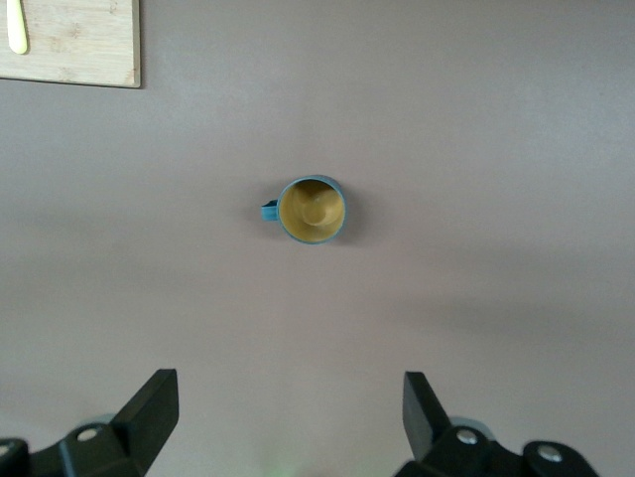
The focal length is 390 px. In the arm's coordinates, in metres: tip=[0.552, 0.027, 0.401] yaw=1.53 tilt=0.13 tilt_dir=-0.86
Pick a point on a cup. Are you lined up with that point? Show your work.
Cup: at (310, 208)
Spot straight below the gripper: (332, 236)
Offset right in the image: about -0.036 m
Offset up in the image: about 0.026 m
Image right, in the arm's axes = (cos(yaw), sin(yaw)) = (cos(1.53), sin(1.53)) = (0.041, 0.999)
Image up, in the arm's axes = (-sin(yaw), cos(yaw)) = (-0.999, 0.041)
Move = offset right * image right + offset up * image up = -0.036 * (0.041, 0.999) + 0.026 * (-0.999, 0.041) = (-0.027, -0.035) m
Target = tip + move = (0.552, 0.027) + (-0.027, -0.035) = (0.525, -0.008) m
Length of the move = sqrt((-0.027)^2 + (-0.035)^2) = 0.044 m
Lined up (within 0.02 m)? 0.044 >= 0.02, so no
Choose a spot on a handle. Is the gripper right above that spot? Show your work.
Handle: at (270, 209)
Spot straight below the gripper: (332, 236)
Offset right in the image: about -0.076 m
Offset up in the image: about 0.034 m
Image right, in the arm's axes = (cos(yaw), sin(yaw)) = (cos(1.53), sin(1.53)) = (0.041, 0.999)
Image up, in the arm's axes = (-sin(yaw), cos(yaw)) = (-0.999, 0.041)
Move = offset right * image right + offset up * image up = -0.076 * (0.041, 0.999) + 0.034 * (-0.999, 0.041) = (-0.037, -0.075) m
Target = tip + move = (0.552, 0.027) + (-0.037, -0.075) = (0.515, -0.048) m
Length of the move = sqrt((-0.037)^2 + (-0.075)^2) = 0.084 m
Lined up (within 0.02 m)? 0.084 >= 0.02, so no
